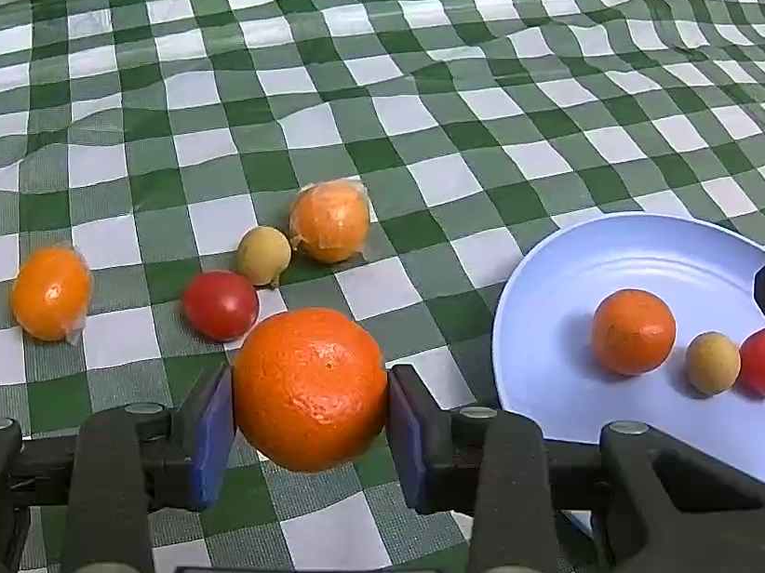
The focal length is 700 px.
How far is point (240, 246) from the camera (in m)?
0.330
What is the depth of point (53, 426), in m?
0.262
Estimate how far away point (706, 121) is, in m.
0.438
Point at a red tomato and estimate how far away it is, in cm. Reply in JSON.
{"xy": [221, 303], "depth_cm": 29.6}
